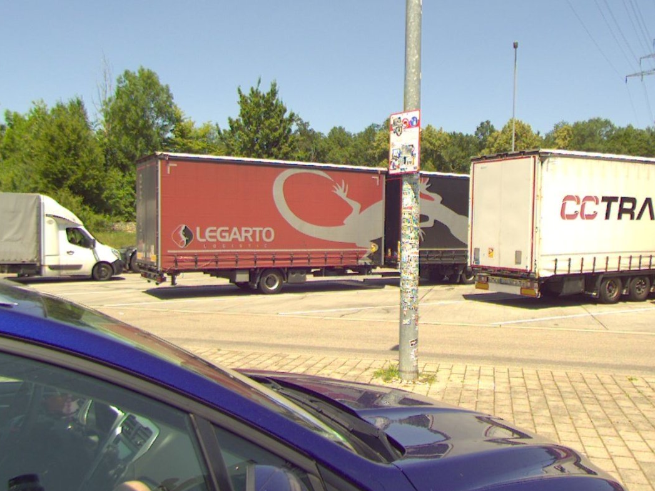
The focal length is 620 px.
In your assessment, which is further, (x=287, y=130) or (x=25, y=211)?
(x=287, y=130)

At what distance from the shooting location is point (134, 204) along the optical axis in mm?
19360

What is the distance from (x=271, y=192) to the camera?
19.1m

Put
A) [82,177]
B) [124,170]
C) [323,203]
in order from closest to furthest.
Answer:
[323,203]
[82,177]
[124,170]

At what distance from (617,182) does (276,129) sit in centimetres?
2984

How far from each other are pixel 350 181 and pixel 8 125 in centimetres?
3316

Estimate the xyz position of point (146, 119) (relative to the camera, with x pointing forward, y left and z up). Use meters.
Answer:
(47.01, 13.80, 9.17)

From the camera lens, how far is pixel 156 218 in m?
17.3

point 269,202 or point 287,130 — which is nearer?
point 269,202

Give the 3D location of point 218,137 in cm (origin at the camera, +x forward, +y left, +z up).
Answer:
(4596, 810, 770)

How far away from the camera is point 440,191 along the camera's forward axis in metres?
22.5

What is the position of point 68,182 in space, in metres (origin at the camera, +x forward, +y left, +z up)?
(37.76, 15.84, 3.67)

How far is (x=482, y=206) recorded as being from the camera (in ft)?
57.0

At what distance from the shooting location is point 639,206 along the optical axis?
701 inches

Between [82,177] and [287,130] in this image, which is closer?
[82,177]

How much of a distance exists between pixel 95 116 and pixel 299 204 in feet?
104

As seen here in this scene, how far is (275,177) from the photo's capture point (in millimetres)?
19113

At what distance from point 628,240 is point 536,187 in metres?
4.08

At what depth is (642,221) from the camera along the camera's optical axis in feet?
59.4

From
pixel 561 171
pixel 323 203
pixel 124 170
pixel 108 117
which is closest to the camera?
pixel 561 171

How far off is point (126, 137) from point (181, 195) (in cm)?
2524

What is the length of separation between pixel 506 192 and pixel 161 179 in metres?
9.51

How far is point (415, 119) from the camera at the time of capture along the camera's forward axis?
650 centimetres
